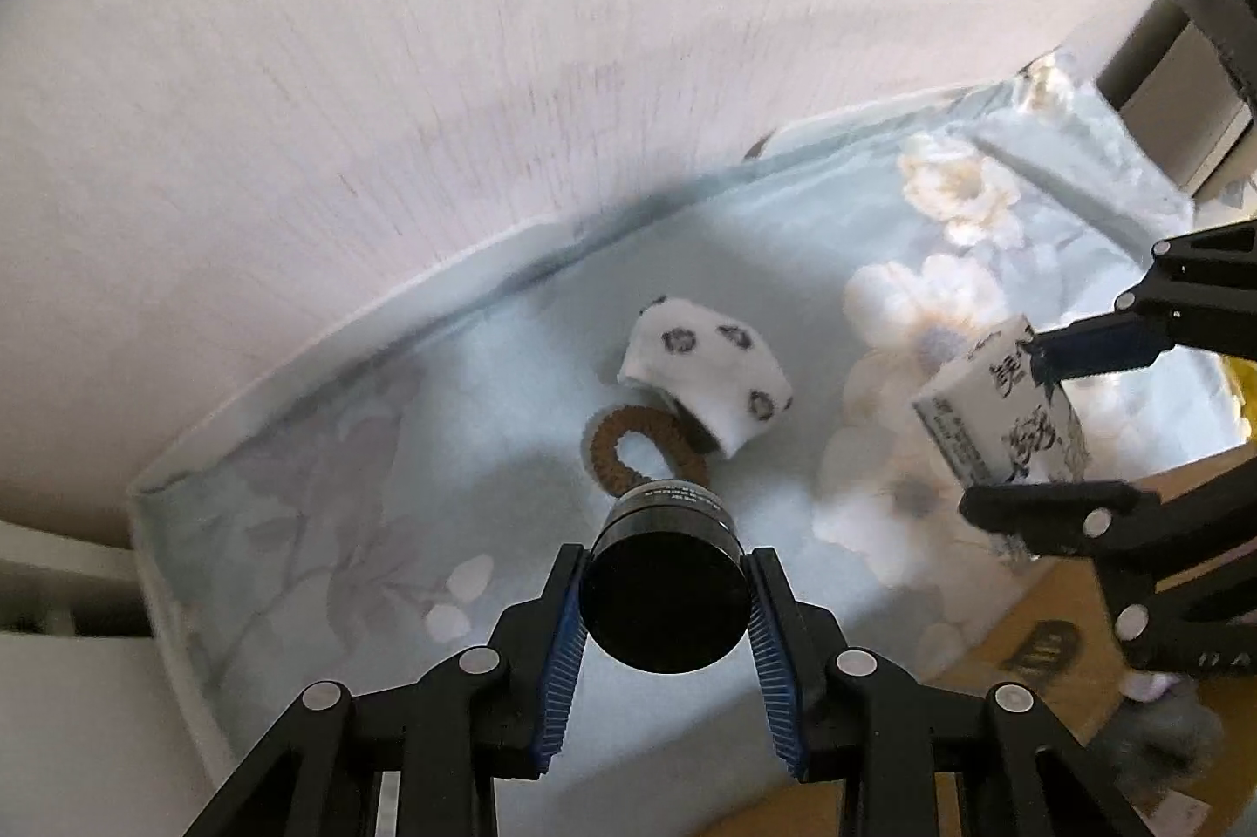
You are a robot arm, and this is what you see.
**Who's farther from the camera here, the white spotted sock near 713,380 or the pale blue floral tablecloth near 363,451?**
The pale blue floral tablecloth

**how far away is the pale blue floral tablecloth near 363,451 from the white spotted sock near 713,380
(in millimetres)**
166 millimetres

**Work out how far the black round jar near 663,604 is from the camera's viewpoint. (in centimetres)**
10.8 centimetres

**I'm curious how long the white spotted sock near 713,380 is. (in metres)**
0.069 metres

